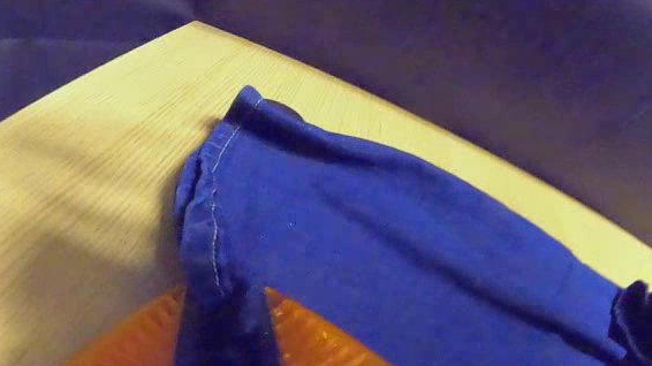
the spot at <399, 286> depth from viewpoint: 22.3 cm
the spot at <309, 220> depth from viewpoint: 23.0 cm
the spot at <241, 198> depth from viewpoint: 21.7 cm
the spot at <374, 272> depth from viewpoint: 22.3 cm
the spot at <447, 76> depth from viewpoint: 34.2 cm
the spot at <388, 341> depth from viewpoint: 19.1 cm
